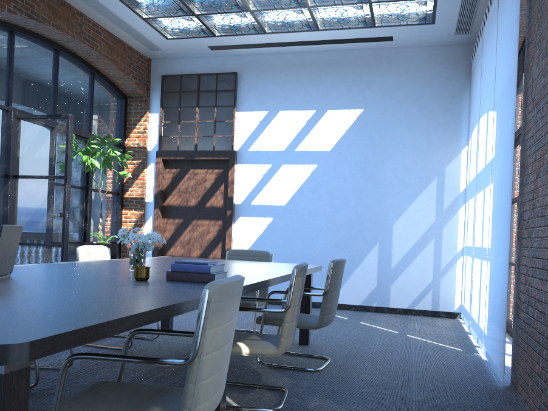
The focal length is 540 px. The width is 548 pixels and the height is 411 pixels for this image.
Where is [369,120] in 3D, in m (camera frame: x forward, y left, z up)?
(8.28, -1.45, 1.29)

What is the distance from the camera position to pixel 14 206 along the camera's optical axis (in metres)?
6.70

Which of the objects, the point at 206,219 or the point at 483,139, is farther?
the point at 206,219

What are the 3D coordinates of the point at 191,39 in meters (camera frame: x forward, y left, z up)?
(8.28, 1.24, 2.50)

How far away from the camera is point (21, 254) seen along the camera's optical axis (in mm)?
6640

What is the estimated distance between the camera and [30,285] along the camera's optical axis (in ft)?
8.30

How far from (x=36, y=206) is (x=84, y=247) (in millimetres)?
1990

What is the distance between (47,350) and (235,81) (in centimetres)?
781

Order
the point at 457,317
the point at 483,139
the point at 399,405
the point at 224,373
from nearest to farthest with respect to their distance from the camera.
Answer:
the point at 224,373
the point at 399,405
the point at 483,139
the point at 457,317

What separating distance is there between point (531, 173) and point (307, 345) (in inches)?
106

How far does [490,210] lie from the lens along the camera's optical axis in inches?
206

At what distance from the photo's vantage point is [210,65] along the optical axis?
9.01 m

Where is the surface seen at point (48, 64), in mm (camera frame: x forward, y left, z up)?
(7421, 3075, 1916)

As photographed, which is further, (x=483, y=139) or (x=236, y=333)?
(x=483, y=139)

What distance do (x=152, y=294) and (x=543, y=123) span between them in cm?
273

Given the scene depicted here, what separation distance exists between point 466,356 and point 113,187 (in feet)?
20.5

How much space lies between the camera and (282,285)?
845cm

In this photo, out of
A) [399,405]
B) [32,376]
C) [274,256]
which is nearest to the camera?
[399,405]

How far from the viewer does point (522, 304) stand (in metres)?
3.90

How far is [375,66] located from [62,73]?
4.58 metres

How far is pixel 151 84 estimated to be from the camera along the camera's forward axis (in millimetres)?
9253

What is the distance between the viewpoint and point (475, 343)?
5904 mm
